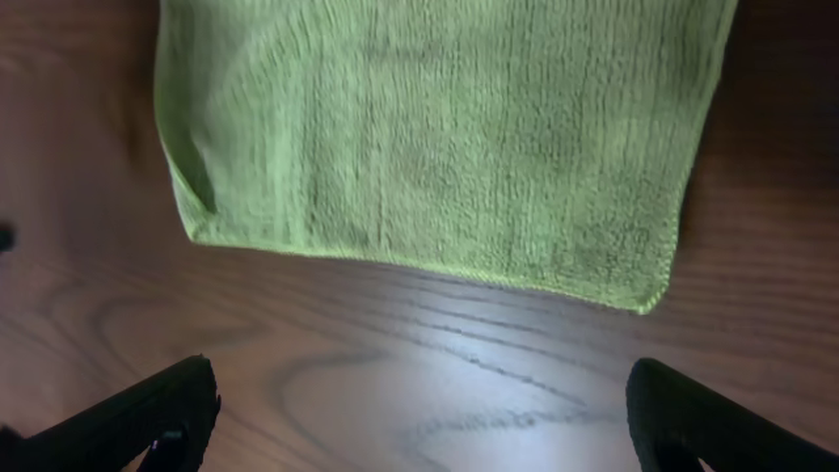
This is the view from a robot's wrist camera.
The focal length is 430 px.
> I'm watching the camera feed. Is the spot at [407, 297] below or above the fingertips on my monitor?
above
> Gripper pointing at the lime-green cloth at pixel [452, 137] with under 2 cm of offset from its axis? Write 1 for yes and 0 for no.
0
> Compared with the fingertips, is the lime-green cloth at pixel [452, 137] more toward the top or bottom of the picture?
top
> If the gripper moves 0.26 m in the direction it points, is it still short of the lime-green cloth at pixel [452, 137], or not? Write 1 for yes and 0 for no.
0
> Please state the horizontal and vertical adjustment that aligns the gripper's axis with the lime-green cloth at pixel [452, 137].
right by 1.6 cm / up by 3.2 cm
